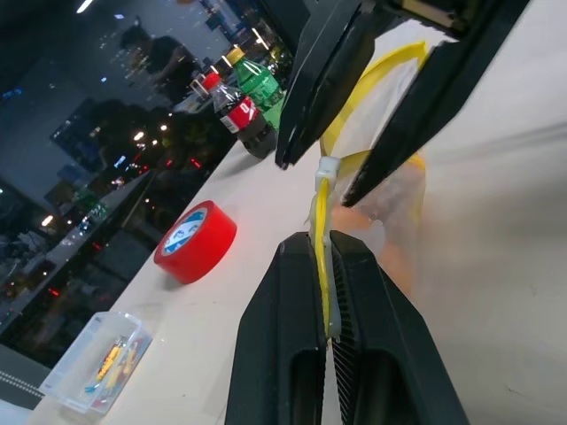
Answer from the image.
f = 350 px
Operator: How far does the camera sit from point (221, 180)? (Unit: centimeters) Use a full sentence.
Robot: The z-distance from the camera to point (221, 180) is 64.5 centimeters.
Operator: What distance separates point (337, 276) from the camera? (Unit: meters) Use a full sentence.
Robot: Along the camera's viewing axis, point (337, 276) is 0.077 meters out.
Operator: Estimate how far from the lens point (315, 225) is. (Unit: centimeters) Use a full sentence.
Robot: In this image, the depth of point (315, 225) is roughly 9.0 centimeters.
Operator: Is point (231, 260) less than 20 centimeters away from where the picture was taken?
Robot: Nope.
